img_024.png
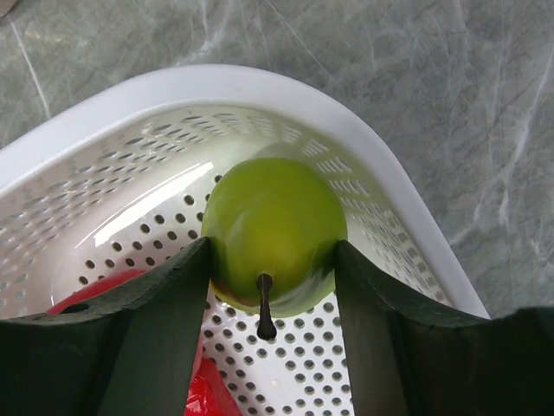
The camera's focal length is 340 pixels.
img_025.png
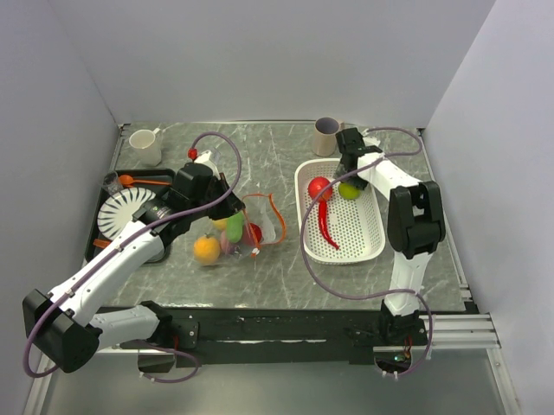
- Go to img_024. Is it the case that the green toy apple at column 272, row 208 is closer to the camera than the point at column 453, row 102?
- yep
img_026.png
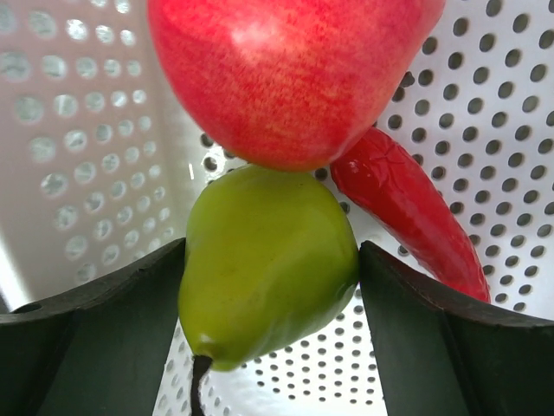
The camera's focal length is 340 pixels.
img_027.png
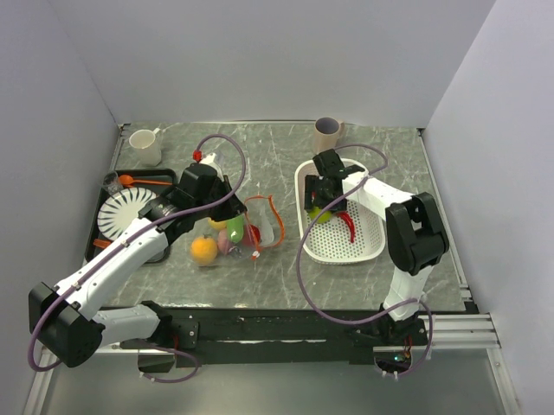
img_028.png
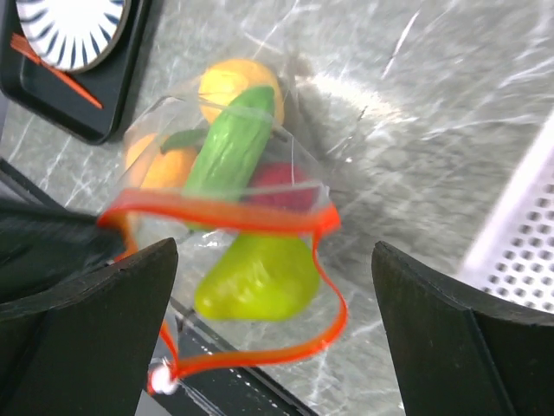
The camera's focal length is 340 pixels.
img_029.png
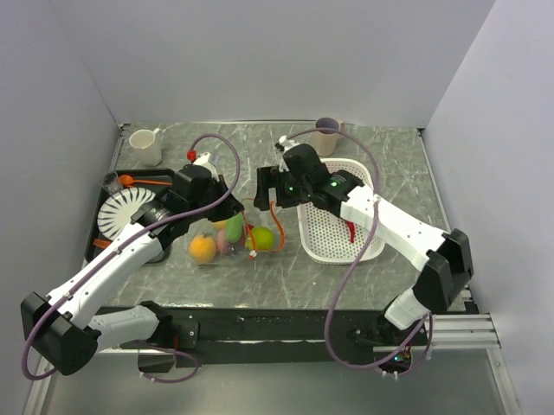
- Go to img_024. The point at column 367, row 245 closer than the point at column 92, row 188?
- nope
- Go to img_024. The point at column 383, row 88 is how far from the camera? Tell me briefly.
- Maybe 180 mm.
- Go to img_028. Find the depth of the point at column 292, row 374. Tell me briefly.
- Approximately 375 mm.
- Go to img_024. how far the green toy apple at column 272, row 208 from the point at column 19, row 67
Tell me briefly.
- approx 162 mm
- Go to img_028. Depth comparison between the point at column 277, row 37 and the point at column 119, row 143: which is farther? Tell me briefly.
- The point at column 119, row 143 is further.
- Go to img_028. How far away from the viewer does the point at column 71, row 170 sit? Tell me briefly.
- I'd estimate 483 mm.
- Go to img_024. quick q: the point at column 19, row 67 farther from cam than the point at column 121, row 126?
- yep
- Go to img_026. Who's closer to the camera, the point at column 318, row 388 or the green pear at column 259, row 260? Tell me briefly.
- The green pear at column 259, row 260 is closer.
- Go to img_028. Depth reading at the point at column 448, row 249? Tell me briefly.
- Close to 298 mm.
